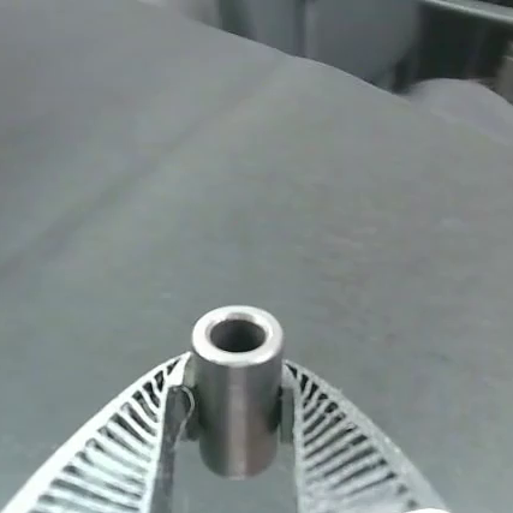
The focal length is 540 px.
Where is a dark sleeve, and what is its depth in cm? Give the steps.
Position in the image: (236, 409)
Endpoints: (234, 478), (238, 305)
Apparent size = √((238 − 234)² + (478 − 305)²) = 173 px
Physical size ≈ 4.1 cm
Depth = focal length × physical size / apparent size = 540 × 4.1 / 173 = 12.8 cm
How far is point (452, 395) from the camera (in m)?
0.260
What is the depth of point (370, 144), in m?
0.392
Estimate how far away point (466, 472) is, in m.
0.236
